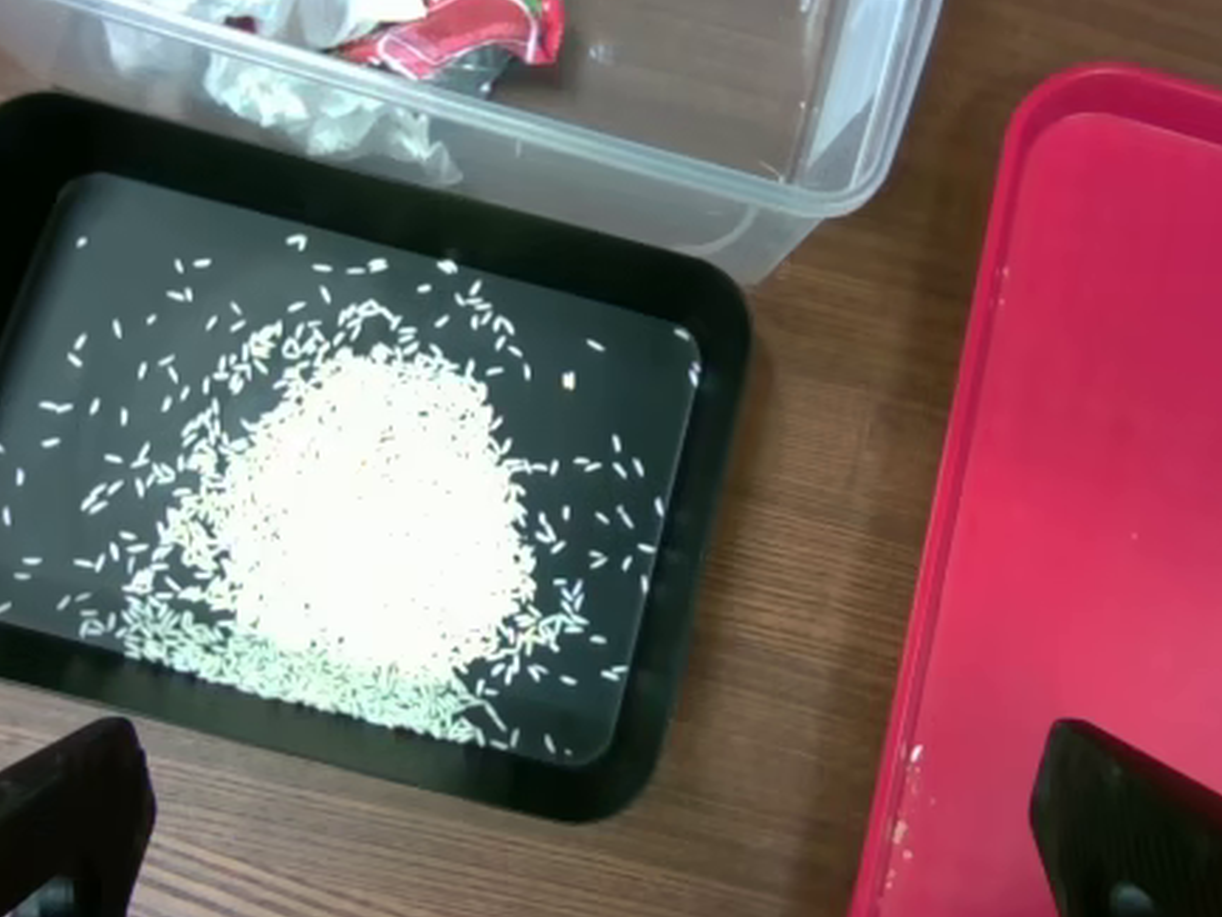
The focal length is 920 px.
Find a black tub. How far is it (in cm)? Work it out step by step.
Position in the image: (100, 196)
Opposite edges: (209, 732), (354, 175)
Span in pixels = √((354 − 209)² + (732 − 175)²) = 576 px
Physical span ≈ 19.7 cm
Depth = focal length × physical span / span in pixels = 920 × 19.7 / 576 = 31.5 cm
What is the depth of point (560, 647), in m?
0.324
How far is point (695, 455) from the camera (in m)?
0.334
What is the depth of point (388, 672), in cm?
31.8
